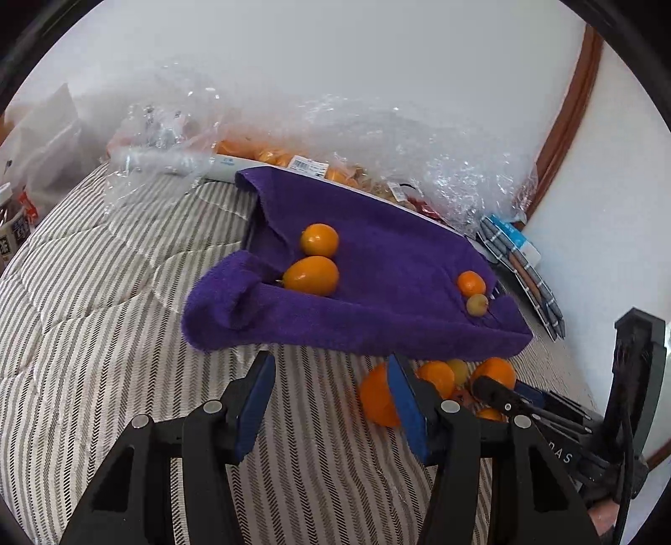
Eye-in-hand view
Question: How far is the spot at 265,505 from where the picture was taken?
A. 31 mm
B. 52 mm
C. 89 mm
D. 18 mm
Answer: C

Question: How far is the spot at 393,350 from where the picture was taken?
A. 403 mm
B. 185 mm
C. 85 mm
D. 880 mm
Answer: B

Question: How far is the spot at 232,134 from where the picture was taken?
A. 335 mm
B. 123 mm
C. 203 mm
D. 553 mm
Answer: A

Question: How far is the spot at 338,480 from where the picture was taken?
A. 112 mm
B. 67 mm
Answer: A

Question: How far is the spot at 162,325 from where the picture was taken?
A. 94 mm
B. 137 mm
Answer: B

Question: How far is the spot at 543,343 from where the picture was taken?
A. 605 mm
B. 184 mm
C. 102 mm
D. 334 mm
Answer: D

